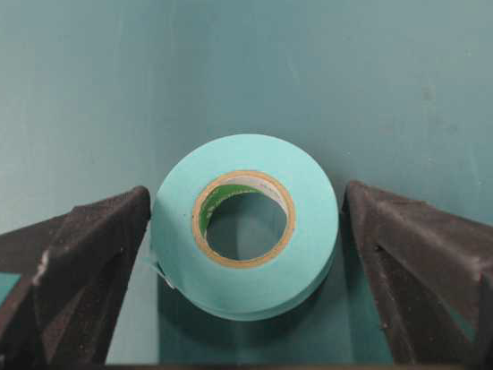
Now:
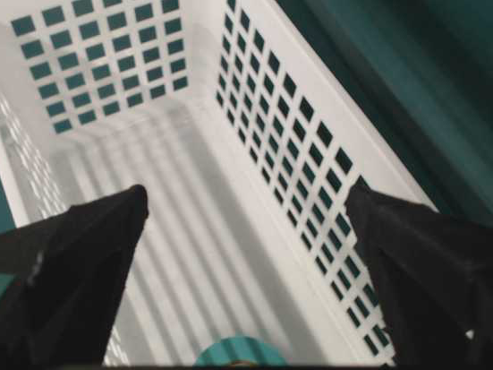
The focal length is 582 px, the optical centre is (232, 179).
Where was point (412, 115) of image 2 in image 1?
out of view
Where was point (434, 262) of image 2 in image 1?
on the gripper
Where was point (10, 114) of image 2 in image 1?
out of view
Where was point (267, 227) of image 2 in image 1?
out of view
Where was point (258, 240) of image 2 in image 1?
out of view
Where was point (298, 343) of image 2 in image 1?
out of view
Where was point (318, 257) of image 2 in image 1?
out of view
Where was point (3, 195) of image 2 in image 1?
out of view
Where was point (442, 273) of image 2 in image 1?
on the gripper
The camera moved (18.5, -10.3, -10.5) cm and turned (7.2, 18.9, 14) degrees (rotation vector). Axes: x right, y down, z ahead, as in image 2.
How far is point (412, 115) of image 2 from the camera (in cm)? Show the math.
Same point in image 1: out of view, so can't triangulate
Depth ≈ 35.9 cm
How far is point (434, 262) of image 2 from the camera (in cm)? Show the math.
Same point in image 1: it moves with the camera, so can't triangulate
Depth ≈ 10.2 cm
